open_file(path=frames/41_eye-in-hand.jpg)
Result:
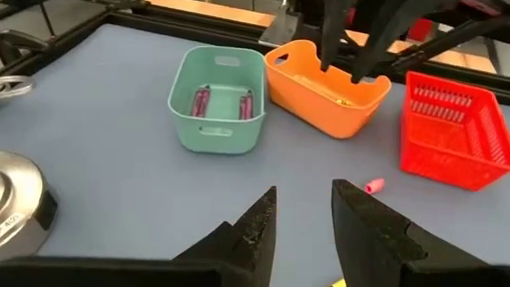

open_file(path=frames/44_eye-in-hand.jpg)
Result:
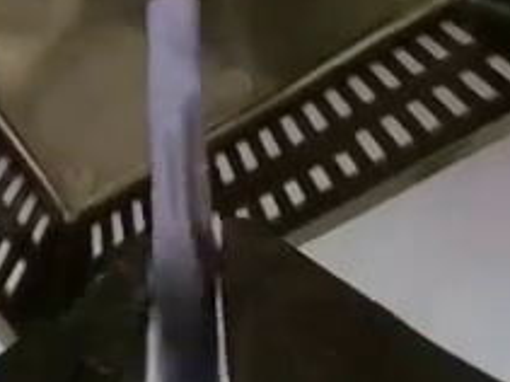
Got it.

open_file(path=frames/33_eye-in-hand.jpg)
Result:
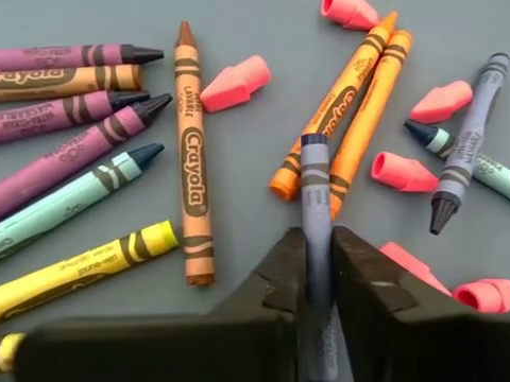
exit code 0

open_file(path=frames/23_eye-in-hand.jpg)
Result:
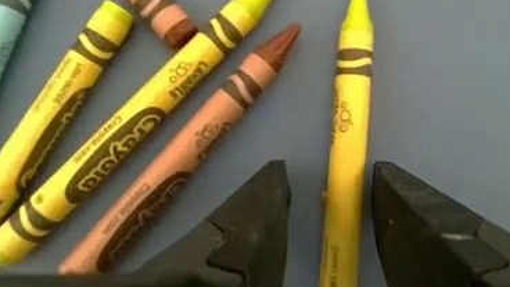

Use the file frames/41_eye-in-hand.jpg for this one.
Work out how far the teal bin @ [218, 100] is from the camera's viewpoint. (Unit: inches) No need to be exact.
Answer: About 18in.
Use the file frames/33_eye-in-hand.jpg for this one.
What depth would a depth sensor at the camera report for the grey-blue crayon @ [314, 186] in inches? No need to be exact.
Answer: About 4in.
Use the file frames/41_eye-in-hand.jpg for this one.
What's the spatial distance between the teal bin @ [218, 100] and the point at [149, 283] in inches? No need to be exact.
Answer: About 16in.
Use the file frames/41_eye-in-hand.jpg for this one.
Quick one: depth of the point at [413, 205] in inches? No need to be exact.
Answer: About 13in.
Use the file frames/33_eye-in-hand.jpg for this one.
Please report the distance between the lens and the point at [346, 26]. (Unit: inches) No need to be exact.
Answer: About 5in.
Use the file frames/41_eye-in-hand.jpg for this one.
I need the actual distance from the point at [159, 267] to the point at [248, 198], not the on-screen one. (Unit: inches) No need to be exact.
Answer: About 12in.
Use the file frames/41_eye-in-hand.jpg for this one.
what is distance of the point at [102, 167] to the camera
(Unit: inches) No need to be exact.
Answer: About 14in.
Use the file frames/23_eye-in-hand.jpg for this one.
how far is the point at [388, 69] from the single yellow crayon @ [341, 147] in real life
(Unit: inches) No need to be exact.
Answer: About 1in.
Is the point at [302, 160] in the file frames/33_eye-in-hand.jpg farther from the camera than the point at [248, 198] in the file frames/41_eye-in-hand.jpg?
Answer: No.
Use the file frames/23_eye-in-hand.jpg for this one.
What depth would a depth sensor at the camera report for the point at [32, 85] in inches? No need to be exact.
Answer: About 4in.
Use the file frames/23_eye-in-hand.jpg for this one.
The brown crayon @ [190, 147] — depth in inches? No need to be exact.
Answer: About 4in.
